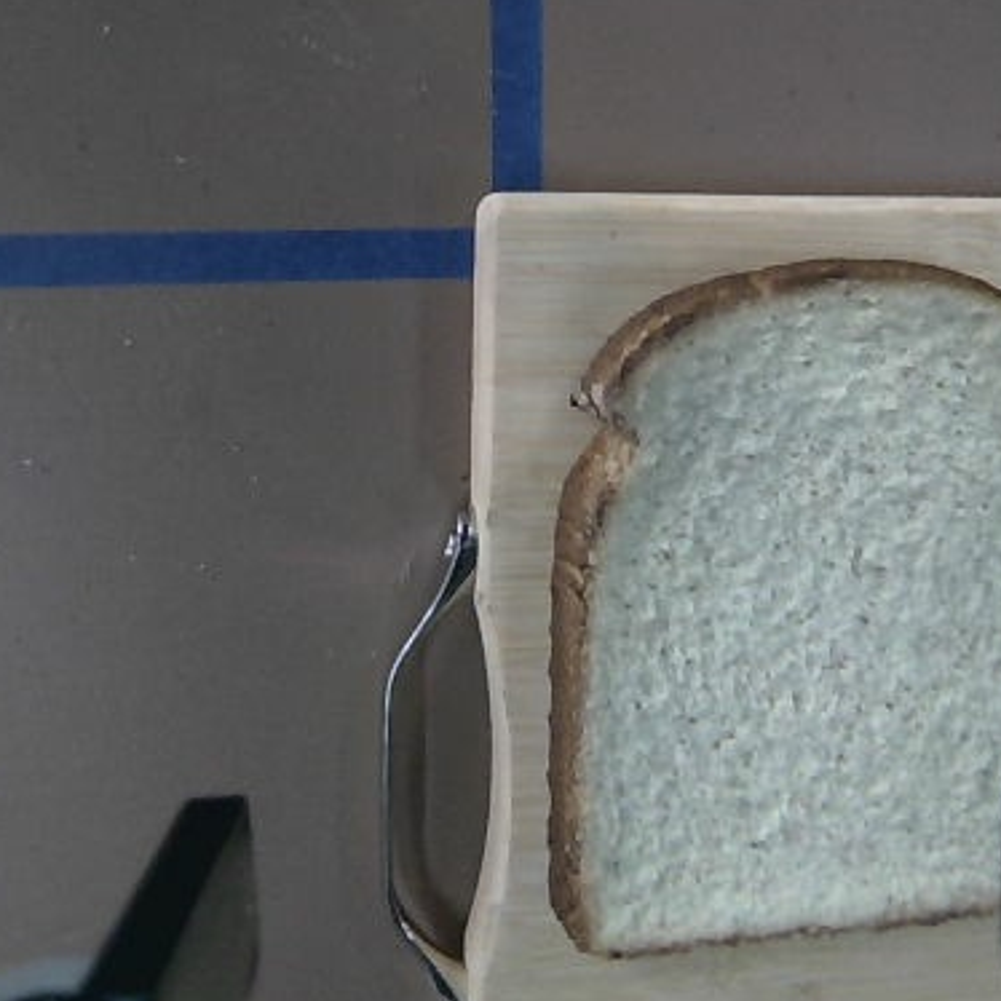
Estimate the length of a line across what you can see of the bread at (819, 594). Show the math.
Real size ≈ 13.7 cm
Opposite edges: (814, 930), (824, 261)
Size in the image = √((824 − 814)² + (930 − 261)²) = 669 px
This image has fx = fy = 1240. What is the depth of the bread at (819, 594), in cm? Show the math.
Distance from the camera = focal length × real size / size in the image = 1240 × 13.7 / 669 = 25.4 cm
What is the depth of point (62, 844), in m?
0.25
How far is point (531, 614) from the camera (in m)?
0.24
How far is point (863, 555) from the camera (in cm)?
23.8
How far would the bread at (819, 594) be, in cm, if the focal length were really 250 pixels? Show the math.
Distance from the camera = focal length × real size / size in the image = 250 × 13.7 / 669 = 5.1 cm
